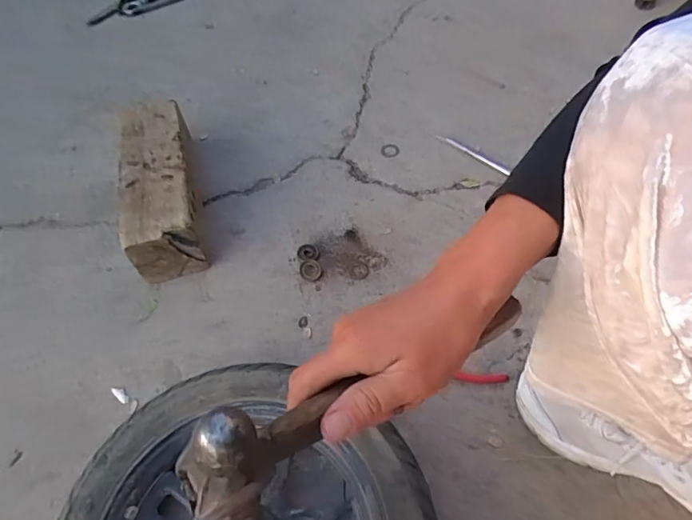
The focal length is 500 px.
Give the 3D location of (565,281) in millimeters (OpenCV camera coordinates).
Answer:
(155, 15, 355)

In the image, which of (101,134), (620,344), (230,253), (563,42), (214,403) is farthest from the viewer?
(563,42)

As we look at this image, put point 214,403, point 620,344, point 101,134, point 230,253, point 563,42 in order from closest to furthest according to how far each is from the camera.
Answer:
point 620,344
point 214,403
point 230,253
point 101,134
point 563,42

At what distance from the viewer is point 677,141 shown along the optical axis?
21.2cm

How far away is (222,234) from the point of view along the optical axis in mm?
699

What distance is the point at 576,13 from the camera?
1.02m

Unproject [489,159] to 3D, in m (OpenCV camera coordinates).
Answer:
(0.221, -0.154, 0.772)

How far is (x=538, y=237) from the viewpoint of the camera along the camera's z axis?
0.32 metres

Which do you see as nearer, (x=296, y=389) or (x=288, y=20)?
(x=296, y=389)

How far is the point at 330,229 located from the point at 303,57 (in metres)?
0.37

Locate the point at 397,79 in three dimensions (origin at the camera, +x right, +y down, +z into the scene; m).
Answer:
(0.091, -0.317, 0.884)

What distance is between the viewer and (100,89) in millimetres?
826

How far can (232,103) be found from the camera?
84.7 cm

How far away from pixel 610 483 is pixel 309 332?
14.32 inches

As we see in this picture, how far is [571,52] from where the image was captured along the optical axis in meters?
0.95

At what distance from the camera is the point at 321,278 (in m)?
0.66

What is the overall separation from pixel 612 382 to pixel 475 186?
0.40 m

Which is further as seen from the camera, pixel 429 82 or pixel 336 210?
pixel 429 82

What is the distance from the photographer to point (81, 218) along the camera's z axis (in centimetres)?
72.1

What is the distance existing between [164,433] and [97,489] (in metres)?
0.07

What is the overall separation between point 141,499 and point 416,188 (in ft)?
1.72

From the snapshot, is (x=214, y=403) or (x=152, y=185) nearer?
(x=214, y=403)

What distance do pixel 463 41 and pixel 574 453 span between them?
74.9cm
